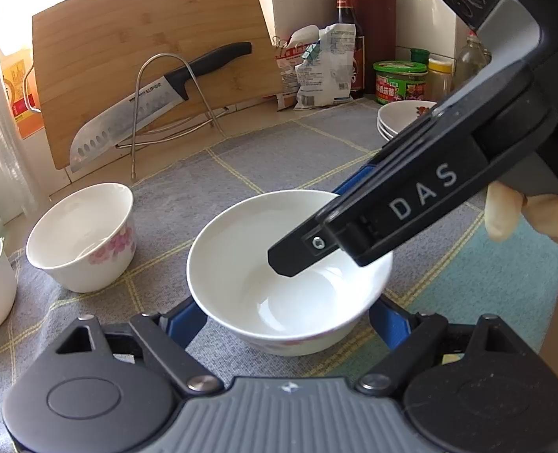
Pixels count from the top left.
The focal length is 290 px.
<question>Is the gap between the camera and the white bowl at (292, 301) smaller than 400 millimetres?</question>
<answer>yes</answer>
<question>Is point (434, 30) more in the foreground than the grey mat at (198, 183)?</question>
<answer>no</answer>
<question>whats closer to the camera point (279, 215) or point (85, 121)</question>
<answer>point (279, 215)</answer>
<question>Which one's nearer, point (410, 175) or point (323, 302)?</question>
<answer>point (410, 175)</answer>
<question>Can you tell how far point (356, 54) is from the camera? Measure in millimeters.</question>
<answer>about 467 millimetres</answer>
